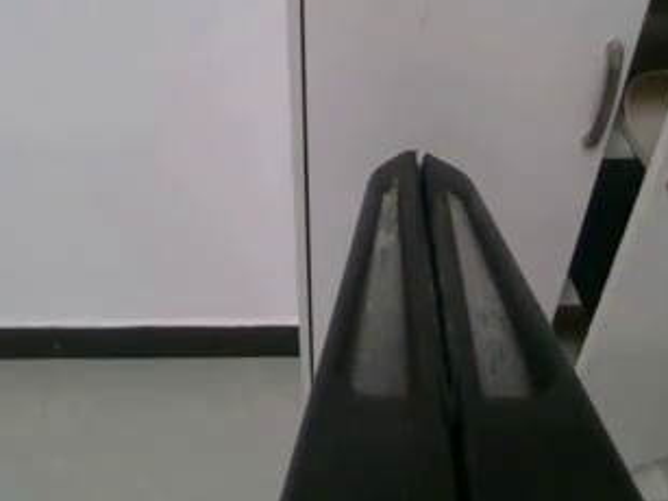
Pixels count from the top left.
Q1. From where this photo was taken, how far away is the surface at (244,454)? Round it.
A1. Estimated at 102 cm.

Q2. Say whether the surface at (262,140) is located less than 210 cm from the camera that shot this. Reply YES or NO.
A2. YES

Q3. Give me the depth of the surface at (390,33). Round it.
A3. Roughly 46 cm from the viewpoint.

